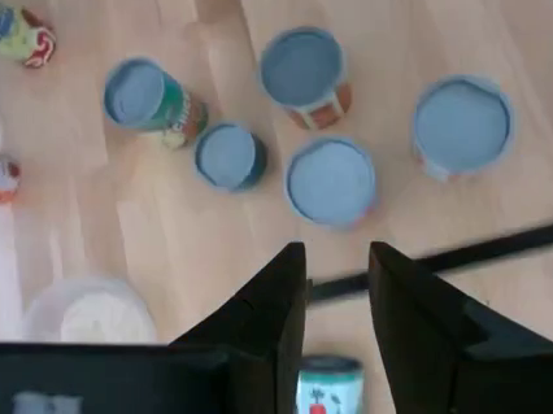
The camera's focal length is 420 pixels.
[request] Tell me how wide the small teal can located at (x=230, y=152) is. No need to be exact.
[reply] roughly 7 centimetres
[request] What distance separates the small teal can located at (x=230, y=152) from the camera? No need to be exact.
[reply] Roughly 40 centimetres.
